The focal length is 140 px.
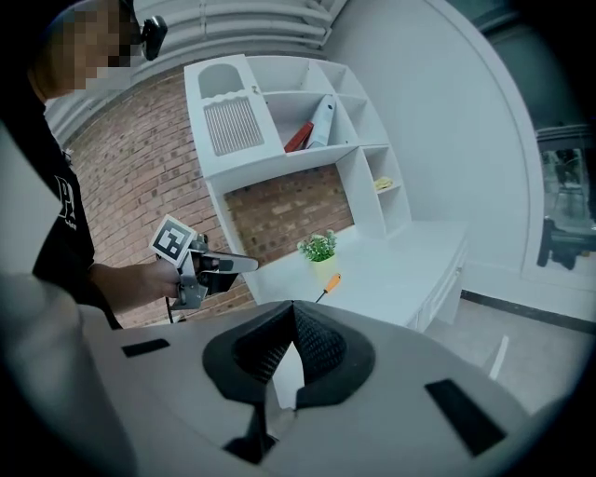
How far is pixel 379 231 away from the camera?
69.9 centimetres

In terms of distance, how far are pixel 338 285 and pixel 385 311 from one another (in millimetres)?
197

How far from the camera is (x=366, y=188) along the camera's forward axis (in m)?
0.673

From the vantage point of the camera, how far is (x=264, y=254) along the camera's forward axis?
793mm

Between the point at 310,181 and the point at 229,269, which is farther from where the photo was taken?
the point at 310,181

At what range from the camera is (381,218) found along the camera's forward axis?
0.659 metres

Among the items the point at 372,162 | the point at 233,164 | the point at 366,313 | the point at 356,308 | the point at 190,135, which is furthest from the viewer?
the point at 372,162

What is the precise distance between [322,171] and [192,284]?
907 millimetres

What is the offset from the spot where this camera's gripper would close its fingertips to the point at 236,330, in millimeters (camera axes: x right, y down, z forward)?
(-22, -6, -49)

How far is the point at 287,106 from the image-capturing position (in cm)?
56.5

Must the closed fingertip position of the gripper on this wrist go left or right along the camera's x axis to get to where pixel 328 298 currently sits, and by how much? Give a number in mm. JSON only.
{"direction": "right", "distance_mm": 114}

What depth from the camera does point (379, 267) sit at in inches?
18.56

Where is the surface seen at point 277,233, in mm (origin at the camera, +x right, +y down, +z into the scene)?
(-106, -3, 809)

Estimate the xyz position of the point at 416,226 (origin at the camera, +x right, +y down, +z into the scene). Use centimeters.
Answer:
(69.2, -4.0, 65.6)

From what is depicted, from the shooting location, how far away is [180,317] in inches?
24.41

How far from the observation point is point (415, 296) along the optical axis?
280 mm

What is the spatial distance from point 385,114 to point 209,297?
1.561 metres

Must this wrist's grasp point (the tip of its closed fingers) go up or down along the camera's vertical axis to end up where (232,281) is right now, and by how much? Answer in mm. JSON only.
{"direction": "down", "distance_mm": 51}

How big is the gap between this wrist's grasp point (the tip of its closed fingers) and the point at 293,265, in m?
0.633

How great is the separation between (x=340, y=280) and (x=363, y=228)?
0.451 meters

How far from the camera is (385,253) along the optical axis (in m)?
0.545

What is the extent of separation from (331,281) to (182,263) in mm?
449

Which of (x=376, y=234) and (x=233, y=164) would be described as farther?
(x=376, y=234)

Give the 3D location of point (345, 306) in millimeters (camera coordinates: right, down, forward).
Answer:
(145, 207, 365)

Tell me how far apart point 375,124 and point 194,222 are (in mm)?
1203

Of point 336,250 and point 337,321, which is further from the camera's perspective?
point 336,250

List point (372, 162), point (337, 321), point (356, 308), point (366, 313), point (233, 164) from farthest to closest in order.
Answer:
point (372, 162), point (233, 164), point (356, 308), point (366, 313), point (337, 321)
